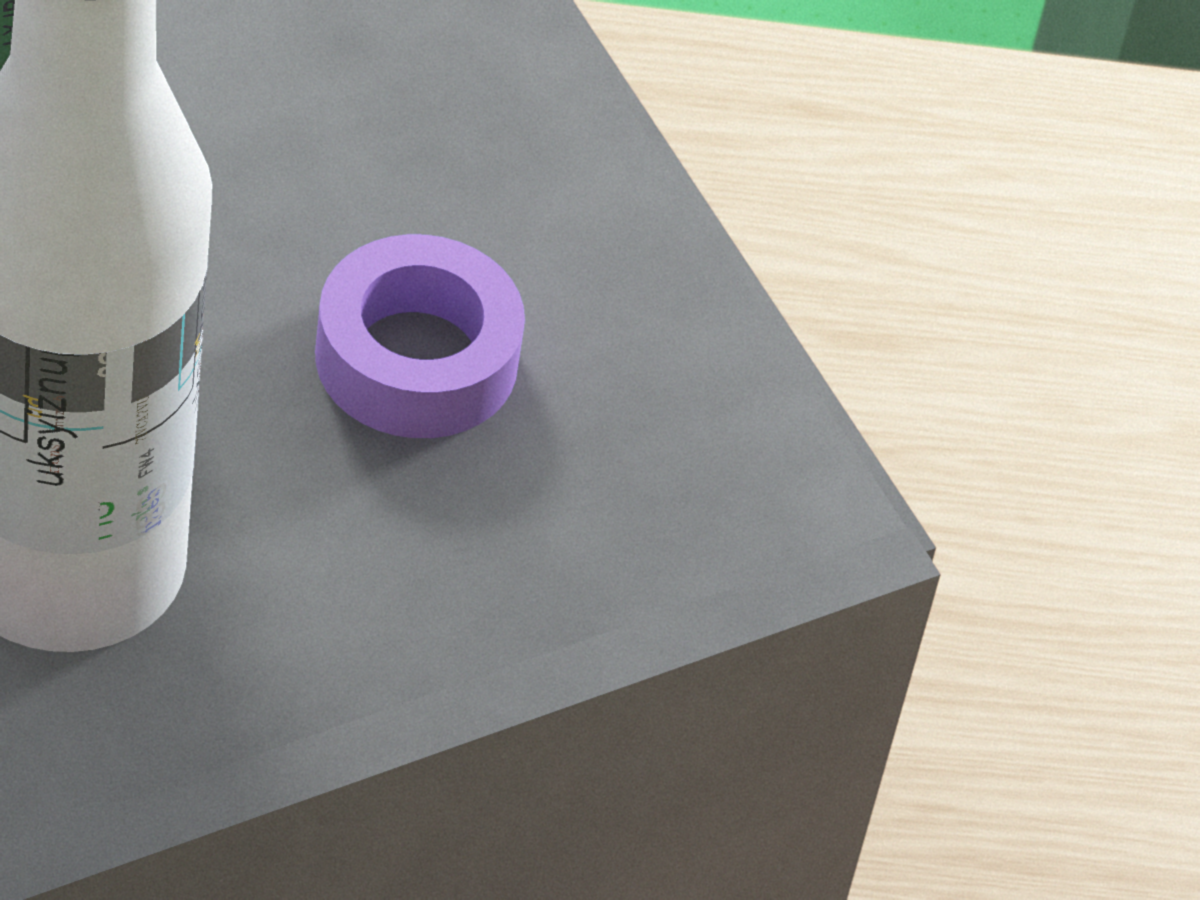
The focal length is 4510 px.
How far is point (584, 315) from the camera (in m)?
1.193
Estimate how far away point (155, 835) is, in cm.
107.6
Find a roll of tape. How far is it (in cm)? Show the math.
Location: (414, 383)
Edge pixels: (318, 322), (519, 350)
Apparent size = sqrt((519 - 318)^2 + (350 - 322)^2) = 203 px
Physical size: about 5.2 cm
Depth = focal length * physical size / apparent size = 4510 * 5.2 / 203 = 115.5 cm
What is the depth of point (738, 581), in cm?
114.4
